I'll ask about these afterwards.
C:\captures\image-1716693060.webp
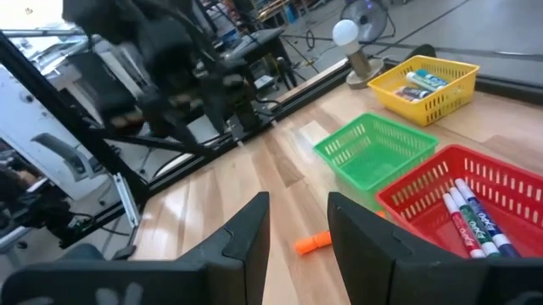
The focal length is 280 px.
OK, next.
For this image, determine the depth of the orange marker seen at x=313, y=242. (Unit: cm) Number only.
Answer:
35.3
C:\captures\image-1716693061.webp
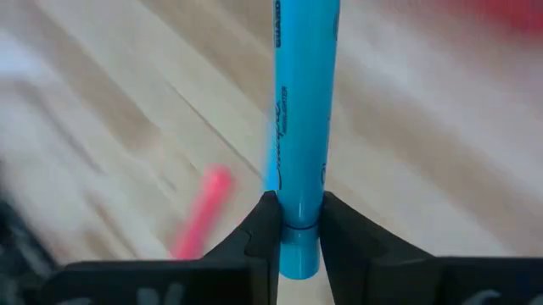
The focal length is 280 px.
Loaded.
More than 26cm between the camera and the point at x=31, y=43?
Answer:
Yes
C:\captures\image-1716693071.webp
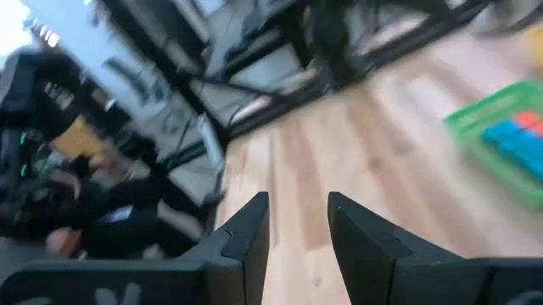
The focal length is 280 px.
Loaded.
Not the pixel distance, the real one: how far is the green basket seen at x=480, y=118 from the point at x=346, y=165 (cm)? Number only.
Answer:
20.6
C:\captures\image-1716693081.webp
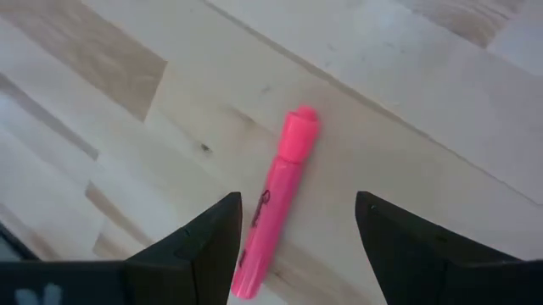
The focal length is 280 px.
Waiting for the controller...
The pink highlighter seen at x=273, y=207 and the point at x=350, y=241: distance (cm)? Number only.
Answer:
4.9
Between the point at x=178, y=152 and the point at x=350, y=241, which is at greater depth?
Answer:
point at x=178, y=152
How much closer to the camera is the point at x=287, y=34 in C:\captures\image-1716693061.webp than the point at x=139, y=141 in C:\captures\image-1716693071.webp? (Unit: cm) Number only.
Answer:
70.5
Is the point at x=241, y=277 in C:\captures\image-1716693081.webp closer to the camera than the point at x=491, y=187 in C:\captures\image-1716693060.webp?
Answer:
Yes
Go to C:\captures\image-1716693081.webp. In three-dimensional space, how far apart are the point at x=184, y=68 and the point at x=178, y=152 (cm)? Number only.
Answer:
5.6
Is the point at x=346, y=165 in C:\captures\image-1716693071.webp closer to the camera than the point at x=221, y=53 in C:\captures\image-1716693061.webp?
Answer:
No
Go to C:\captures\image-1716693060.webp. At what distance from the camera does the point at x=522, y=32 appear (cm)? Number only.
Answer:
208.5
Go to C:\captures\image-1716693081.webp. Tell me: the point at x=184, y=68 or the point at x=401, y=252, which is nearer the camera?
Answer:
point at x=401, y=252
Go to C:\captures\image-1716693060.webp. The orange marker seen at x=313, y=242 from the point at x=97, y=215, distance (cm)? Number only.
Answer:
71.5
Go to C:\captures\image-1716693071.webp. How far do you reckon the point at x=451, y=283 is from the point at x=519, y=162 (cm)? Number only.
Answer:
40.0
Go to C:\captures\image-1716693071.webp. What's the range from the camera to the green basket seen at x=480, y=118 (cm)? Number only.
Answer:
37.8
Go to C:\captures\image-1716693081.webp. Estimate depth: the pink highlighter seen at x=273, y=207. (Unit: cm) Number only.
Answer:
15.2
